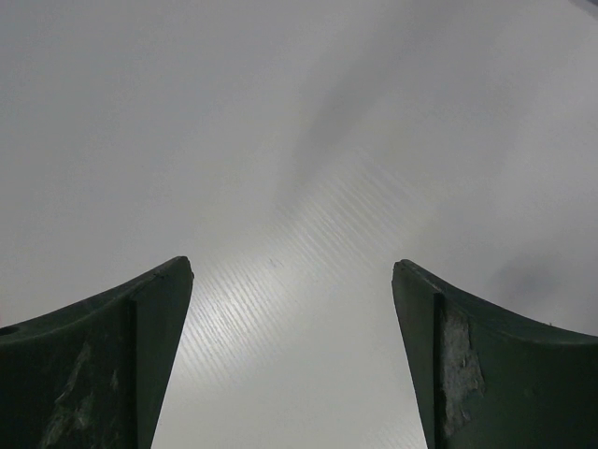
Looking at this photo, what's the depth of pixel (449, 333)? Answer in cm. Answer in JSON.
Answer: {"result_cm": 9.0}
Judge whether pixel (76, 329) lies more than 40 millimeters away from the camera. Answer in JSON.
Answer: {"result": true}
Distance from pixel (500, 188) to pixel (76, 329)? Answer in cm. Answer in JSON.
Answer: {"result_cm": 21.8}
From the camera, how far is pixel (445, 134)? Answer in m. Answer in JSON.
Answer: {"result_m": 0.229}
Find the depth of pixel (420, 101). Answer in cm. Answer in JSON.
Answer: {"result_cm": 23.6}
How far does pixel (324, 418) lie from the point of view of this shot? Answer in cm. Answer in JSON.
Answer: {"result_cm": 23.8}
